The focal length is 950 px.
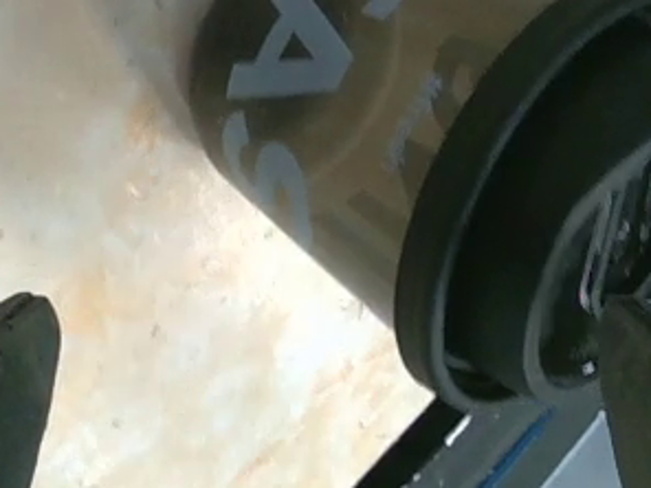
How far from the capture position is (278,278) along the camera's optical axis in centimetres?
28.4

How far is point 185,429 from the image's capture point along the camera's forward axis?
28.7cm

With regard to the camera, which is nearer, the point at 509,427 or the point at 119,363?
the point at 119,363

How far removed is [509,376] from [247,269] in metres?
0.12

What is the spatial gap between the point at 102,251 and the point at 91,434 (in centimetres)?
5.7

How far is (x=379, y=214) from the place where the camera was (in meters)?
0.17

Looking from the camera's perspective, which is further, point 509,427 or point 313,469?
point 509,427

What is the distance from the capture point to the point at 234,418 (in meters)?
0.30

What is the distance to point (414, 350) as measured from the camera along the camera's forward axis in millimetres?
163

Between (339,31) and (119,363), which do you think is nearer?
(339,31)

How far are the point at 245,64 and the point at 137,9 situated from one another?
27 millimetres

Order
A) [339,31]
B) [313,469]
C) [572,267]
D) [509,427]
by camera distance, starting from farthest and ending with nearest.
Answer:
[509,427], [313,469], [339,31], [572,267]

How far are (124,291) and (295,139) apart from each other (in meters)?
0.08

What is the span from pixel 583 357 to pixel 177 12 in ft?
0.38

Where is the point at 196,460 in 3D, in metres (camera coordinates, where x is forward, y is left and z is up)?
(0.298, 0.040, -0.067)

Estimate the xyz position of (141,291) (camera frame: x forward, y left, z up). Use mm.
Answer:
(246, 47, -12)

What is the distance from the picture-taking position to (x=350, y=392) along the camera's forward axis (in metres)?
0.34

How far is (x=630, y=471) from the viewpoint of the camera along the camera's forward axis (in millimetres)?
135

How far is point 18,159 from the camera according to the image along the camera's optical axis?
0.661 ft

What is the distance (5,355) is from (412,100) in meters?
0.08

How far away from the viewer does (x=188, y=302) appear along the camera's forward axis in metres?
0.26

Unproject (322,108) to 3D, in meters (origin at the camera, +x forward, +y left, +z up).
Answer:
(0.180, 0.001, 0.026)

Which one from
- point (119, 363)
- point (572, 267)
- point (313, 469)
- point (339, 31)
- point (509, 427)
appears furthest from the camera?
point (509, 427)
